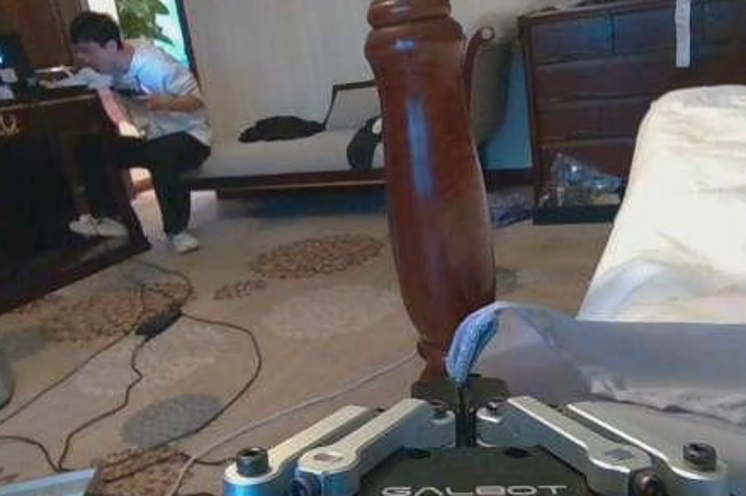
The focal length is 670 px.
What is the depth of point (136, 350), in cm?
211.6
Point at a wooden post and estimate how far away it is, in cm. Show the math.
Position in the image: (439, 219)
Edge pixels: (381, 99), (461, 88)
Span in pixels = √((461 − 381)² + (99 − 88)²) = 81 px
True span ≈ 7.2 cm
Distance = focal length × true span / span in pixels = 670 × 7.2 / 81 = 59.6 cm
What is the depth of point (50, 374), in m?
2.027
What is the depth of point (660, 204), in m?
0.710
